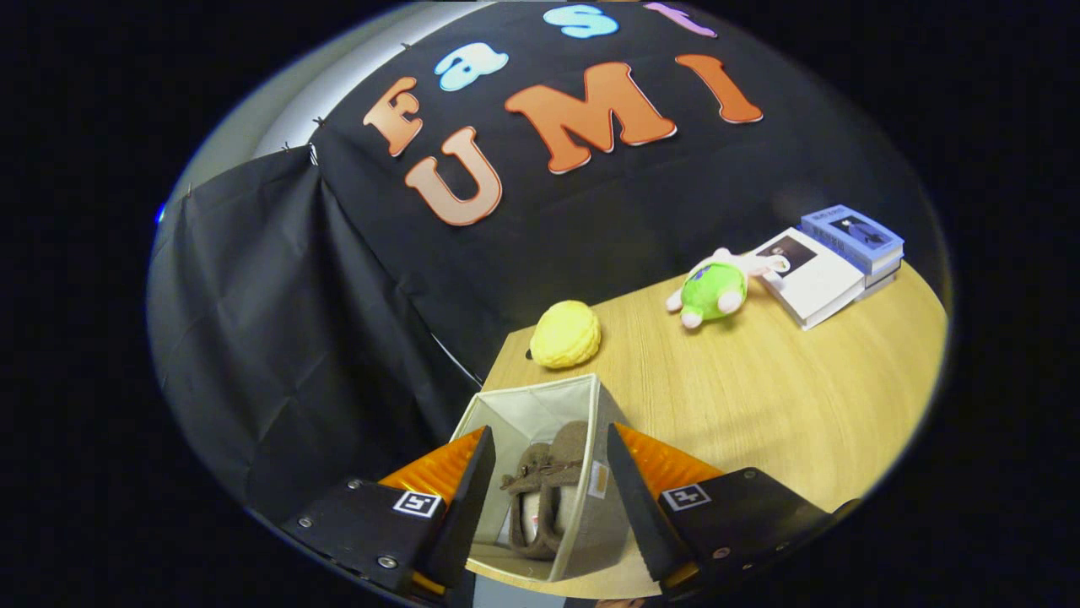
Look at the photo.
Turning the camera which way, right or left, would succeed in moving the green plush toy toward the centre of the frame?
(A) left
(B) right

B

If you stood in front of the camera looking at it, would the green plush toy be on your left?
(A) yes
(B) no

A

